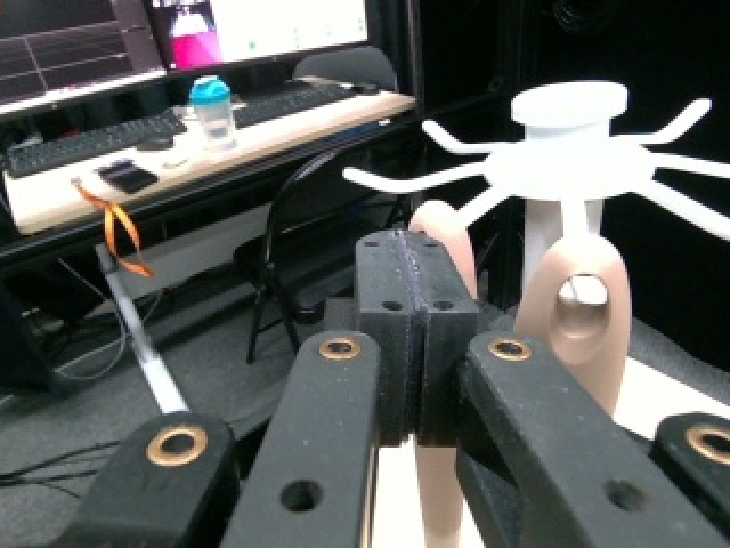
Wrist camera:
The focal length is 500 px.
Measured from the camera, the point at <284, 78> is 5.7 feet away.
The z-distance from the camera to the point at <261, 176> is 3.4 feet.
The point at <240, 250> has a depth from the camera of 4.7 feet.
